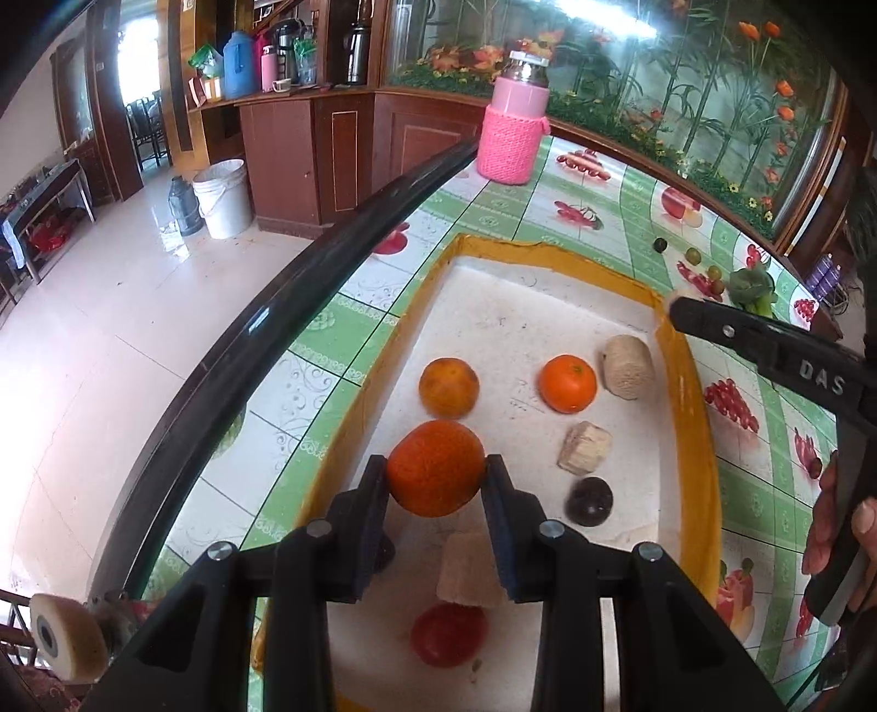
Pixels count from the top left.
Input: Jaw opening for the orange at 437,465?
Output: 4 cm
